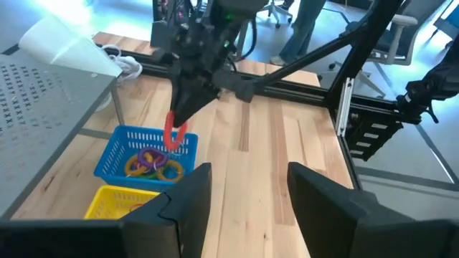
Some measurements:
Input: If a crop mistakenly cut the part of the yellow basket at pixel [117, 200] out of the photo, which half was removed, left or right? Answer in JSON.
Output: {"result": "left"}
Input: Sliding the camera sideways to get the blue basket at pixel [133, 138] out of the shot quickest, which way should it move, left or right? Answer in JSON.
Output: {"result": "right"}
